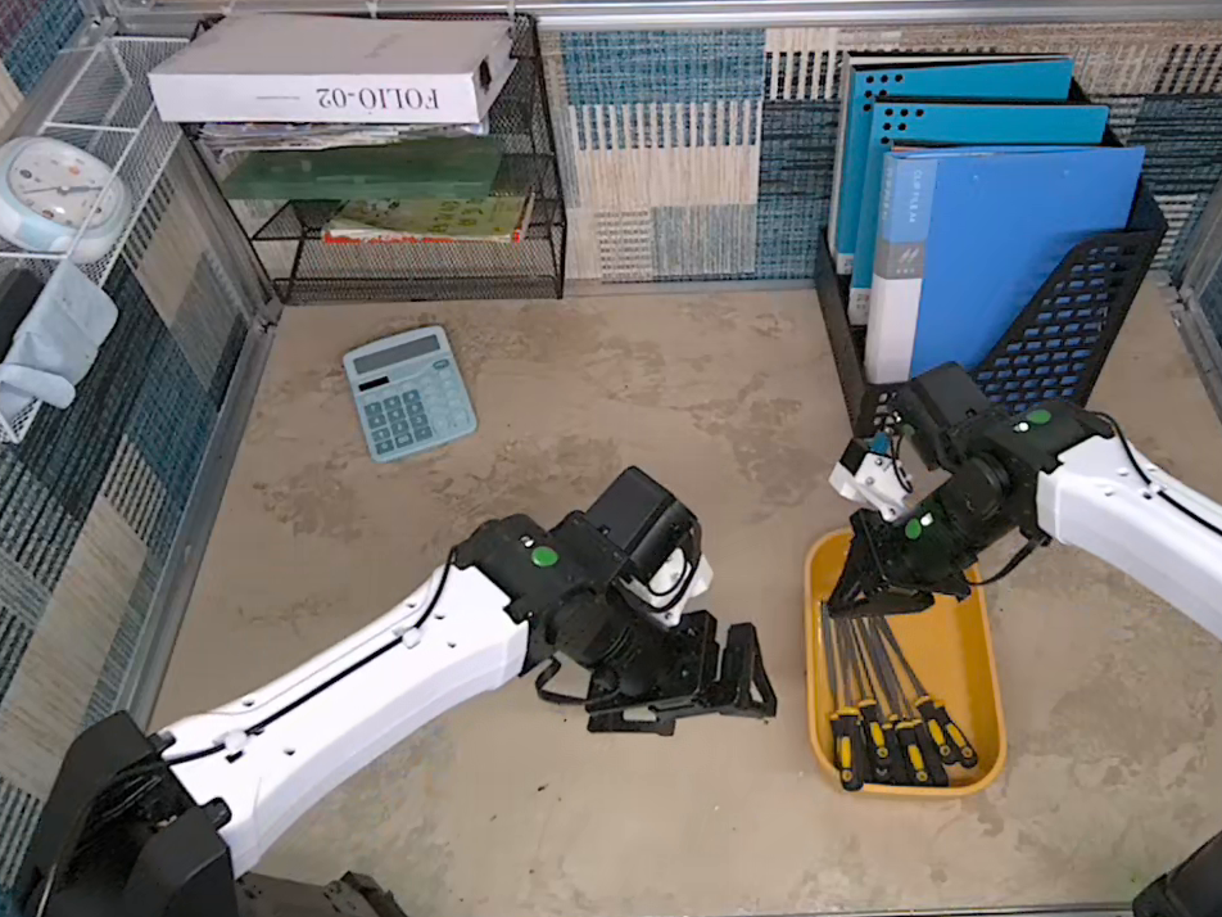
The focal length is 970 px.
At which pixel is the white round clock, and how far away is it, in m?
(54, 195), 0.763 m
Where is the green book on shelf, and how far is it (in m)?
(435, 168), 1.056 m
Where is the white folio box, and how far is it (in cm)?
(371, 64), 83.9 cm
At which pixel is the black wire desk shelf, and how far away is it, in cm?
(385, 158), 102.1 cm
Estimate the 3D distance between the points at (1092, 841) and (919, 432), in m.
0.406
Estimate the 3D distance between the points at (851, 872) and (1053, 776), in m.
0.201
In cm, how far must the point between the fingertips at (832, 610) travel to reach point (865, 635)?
13.2
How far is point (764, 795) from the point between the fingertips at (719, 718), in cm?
13.3
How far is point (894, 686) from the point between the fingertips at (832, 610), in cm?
13.9
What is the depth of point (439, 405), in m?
1.096
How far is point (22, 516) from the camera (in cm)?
82.6
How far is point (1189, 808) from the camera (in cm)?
84.6
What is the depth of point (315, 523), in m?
1.025
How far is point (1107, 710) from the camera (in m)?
0.890
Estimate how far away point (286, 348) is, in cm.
118.9
